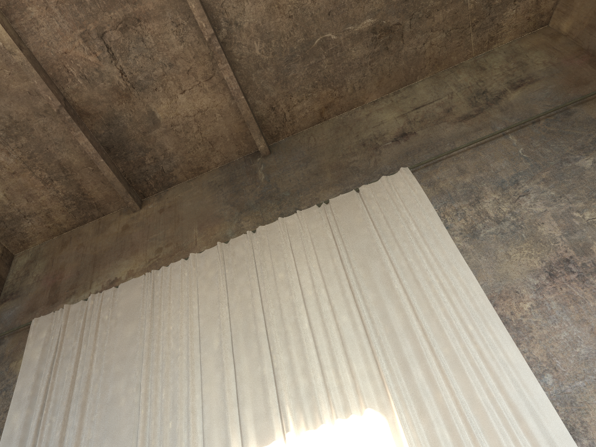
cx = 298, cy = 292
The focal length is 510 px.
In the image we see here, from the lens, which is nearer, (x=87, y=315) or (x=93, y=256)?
(x=87, y=315)

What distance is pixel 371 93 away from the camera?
35.9ft

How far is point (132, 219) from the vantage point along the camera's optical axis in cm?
1140

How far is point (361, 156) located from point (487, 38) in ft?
12.4

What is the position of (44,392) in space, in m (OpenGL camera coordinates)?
(-4.18, -1.65, -8.44)

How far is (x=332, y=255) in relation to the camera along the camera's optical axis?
8180mm

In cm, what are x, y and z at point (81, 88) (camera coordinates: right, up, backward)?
(-418, 395, -987)

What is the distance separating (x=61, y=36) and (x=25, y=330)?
5.54 metres

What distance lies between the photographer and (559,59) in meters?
9.67

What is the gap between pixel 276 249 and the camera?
8.75 metres

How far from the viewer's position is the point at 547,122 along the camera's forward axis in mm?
8659

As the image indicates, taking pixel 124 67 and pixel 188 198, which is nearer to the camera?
pixel 124 67

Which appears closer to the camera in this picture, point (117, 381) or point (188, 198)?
point (117, 381)

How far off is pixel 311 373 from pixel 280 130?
6371mm

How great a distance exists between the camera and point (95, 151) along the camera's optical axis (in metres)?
10.4

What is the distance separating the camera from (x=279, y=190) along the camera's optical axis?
10130mm

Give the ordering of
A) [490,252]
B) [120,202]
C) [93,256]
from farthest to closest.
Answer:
[120,202]
[93,256]
[490,252]

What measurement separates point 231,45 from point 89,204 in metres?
4.80

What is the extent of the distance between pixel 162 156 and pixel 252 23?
3.33 meters

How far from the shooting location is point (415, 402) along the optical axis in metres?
6.11

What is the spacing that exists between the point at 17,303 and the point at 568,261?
10.4 m

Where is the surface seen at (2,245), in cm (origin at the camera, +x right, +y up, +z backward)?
(-692, 111, -1199)

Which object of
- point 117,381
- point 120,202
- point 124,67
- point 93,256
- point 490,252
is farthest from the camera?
point 120,202
